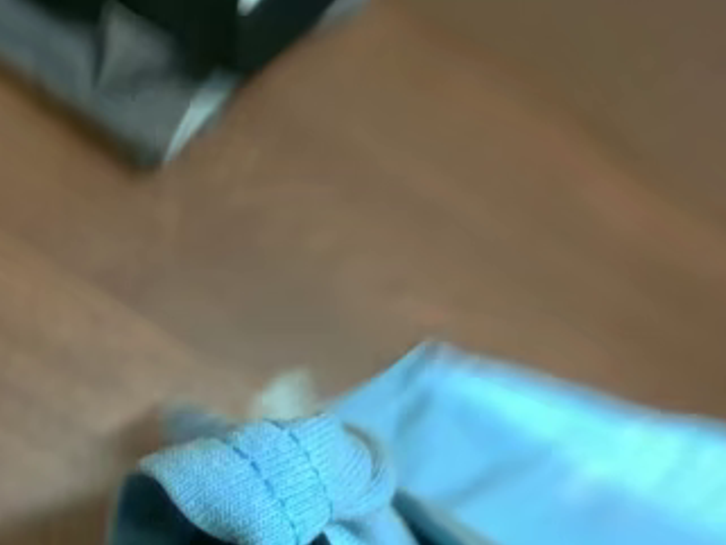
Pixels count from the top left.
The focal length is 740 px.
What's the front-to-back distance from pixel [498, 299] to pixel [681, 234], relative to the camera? 0.13 metres
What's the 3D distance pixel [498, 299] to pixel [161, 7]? 0.32 metres
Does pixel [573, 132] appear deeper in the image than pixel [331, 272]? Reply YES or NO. YES
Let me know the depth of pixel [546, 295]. 0.59 metres
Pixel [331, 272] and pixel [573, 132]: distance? 0.30 metres
